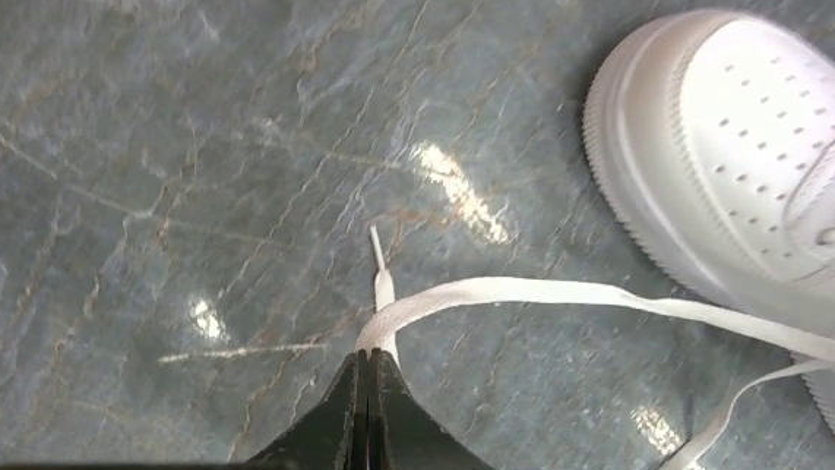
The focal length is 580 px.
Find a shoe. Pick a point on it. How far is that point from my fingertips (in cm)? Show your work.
Where the fingertips would meet: pixel (369, 365), depth ≈ 14.9 cm
Shoe: pixel (742, 144), depth ≈ 19.6 cm
Ahead = object depth − fingertip depth = 19.6 − 14.9 = 4.7 cm
Right of the fingertips ≈ 12.8 cm
Down from the fingertips ≈ -7.0 cm
Distance = √(ahead² + right² + down²) = √(4.7² + 12.8² + (-7.0)²) = 15.3 cm
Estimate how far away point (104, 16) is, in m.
0.203
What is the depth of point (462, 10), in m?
0.226
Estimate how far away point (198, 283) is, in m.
0.225
